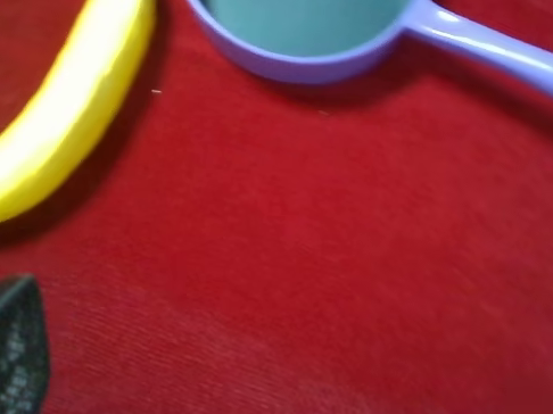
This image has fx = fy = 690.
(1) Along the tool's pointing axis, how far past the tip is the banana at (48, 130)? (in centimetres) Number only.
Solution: 23.2
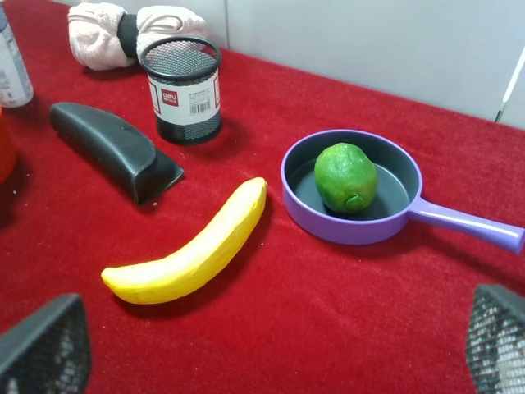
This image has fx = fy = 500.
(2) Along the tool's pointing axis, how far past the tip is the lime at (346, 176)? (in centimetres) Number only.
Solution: 35.3
